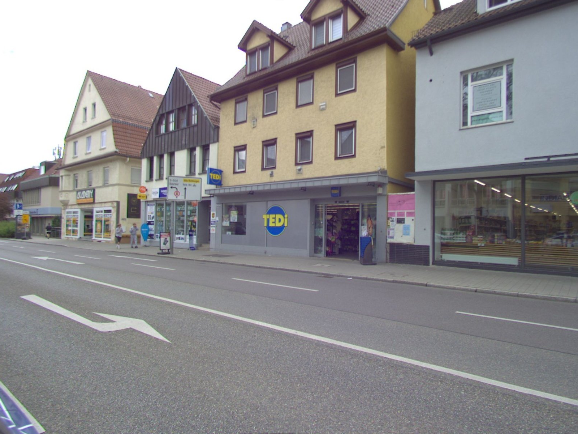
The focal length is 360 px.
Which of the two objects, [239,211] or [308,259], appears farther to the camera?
[239,211]

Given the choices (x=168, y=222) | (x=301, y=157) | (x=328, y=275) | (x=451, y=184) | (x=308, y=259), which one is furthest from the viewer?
(x=168, y=222)

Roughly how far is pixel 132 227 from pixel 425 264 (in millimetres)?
19226

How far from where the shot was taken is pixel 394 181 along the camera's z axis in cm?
1444

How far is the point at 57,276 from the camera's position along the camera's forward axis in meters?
10.1

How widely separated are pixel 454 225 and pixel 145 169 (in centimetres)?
2101

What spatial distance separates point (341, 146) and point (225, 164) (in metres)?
7.64

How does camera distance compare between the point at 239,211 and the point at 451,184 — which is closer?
the point at 451,184

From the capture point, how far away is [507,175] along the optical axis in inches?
457

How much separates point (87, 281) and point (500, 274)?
461 inches

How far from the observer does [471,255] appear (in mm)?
12844

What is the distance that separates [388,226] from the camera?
14.0 m

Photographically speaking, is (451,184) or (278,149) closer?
(451,184)

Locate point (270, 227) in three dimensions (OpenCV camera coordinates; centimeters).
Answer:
(-96, 51, 1801)

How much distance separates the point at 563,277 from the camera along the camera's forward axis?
33.3 feet

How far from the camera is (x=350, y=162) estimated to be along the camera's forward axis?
15166mm

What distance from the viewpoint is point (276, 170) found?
703 inches

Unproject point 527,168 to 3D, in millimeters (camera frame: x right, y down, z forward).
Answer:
(6847, -1352, 10479)

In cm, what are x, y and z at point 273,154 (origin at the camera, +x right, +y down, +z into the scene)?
(-78, -308, 1823)

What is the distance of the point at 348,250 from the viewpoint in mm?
19833

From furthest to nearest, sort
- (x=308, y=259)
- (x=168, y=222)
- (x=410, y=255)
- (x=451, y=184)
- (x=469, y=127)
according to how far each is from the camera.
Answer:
1. (x=168, y=222)
2. (x=308, y=259)
3. (x=451, y=184)
4. (x=410, y=255)
5. (x=469, y=127)

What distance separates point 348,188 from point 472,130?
4.98 meters

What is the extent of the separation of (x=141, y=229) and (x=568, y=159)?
28885mm
